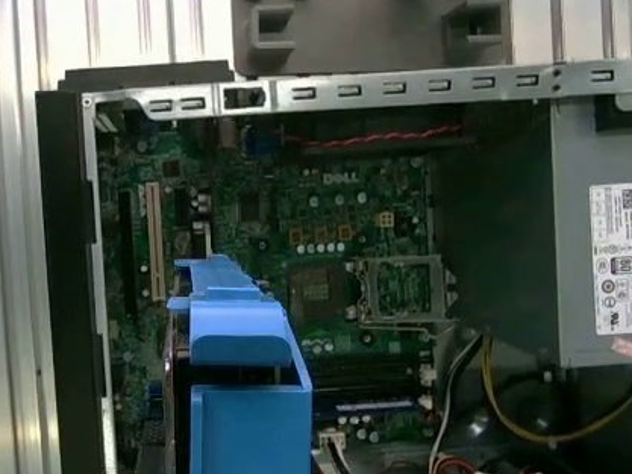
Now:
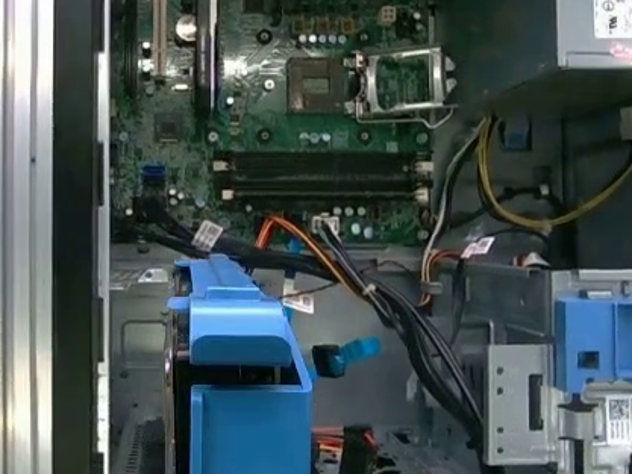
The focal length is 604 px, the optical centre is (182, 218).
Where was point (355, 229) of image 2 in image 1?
[361, 434]
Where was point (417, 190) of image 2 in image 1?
[421, 397]
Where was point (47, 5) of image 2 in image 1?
[40, 215]
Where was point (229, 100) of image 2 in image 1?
hidden
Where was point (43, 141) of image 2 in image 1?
[46, 353]
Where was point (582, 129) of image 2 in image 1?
hidden
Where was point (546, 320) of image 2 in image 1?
out of view
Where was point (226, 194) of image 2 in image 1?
hidden
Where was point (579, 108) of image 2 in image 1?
hidden
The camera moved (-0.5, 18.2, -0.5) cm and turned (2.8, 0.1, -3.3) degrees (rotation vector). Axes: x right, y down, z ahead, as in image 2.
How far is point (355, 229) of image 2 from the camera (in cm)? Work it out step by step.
In image 1: (361, 434)
Lens distortion: small
With the camera's turn undone = (361, 434) rotated by (-2.8, -0.1, 3.3) degrees = (349, 478)
Parallax in y = 478 - 229 = 249 px
Pixels from centre = 478 - 218 = 260 px
Depth = (focal length · move down - pixels from centre · move ahead) / parallax = (604 · 18.2 - 260 · (-0.5)) / 249 = (10992.8 - (-130)) / 249 = 11122.8 / 249 = 44.7 cm
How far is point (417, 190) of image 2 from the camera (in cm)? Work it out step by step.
In image 1: (421, 397)
Lens distortion: small
With the camera's turn undone = (421, 397) rotated by (-2.8, -0.1, 3.3) degrees = (412, 443)
Parallax in y = 443 - 190 = 253 px
Pixels from centre = 443 - 218 = 225 px
Depth = (focal length · move down - pixels from centre · move ahead) / parallax = (604 · 18.2 - 225 · (-0.5)) / 253 = (10992.8 - (-112.5)) / 253 = 11105.3 / 253 = 43.9 cm
